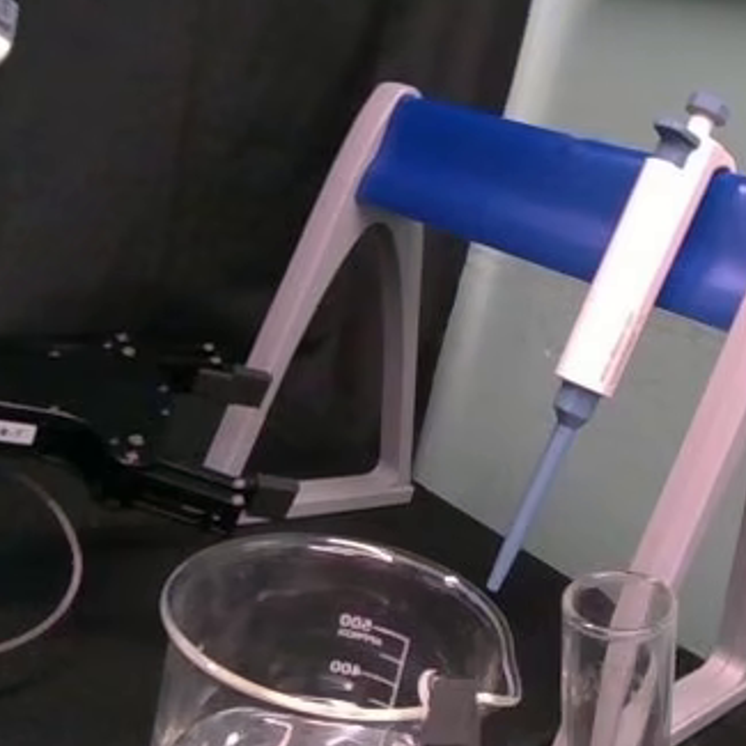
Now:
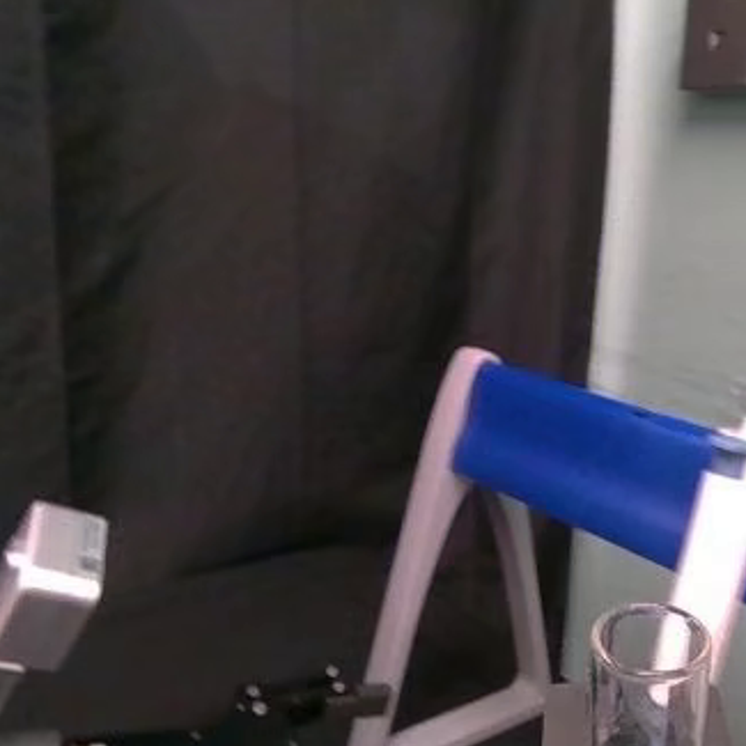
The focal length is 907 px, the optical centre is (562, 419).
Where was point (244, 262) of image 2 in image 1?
[136, 3]
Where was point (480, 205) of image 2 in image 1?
[396, 19]
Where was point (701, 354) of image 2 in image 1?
hidden
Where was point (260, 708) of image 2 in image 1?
[129, 351]
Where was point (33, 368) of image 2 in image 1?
out of view
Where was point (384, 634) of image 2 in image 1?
[253, 367]
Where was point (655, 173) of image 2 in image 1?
[572, 37]
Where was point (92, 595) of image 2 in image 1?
out of view
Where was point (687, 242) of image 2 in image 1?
[593, 109]
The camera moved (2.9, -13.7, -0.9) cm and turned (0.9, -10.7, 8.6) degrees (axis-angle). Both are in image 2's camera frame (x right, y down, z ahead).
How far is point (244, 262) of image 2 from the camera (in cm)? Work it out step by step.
Same point in image 1: (136, 3)
Lens distortion: small
Corrected for the turn = (136, 3) rotated by (-0.9, 10.7, -8.6) degrees = (279, 99)
Parallax in y = 99 − 262 = -163 px
Pixels from centre = 99 − 419 = -320 px
Depth = (focal length × move down − pixels from centre × move ahead) / parallax = (907 × (-13.7) − (-320) × (-0.9)) / (-163) = (-12425.9 − 288) / (-163) = -12713.9 / (-163) = 78.0 cm
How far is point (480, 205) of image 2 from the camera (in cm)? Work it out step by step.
Same point in image 1: (396, 19)
Lens distortion: small
Corrected for the turn = (396, 19) rotated by (-0.9, 10.7, -8.6) degrees = (512, 60)
Parallax in y = 60 − 205 = -145 px
Pixels from centre = 60 − 419 = -359 px
Depth = (focal length × move down − pixels from centre × move ahead) / parallax = (907 × (-13.7) − (-359) × (-0.9)) / (-145) = (-12425.9 − 323.1) / (-145) = -12749 / (-145) = 87.9 cm
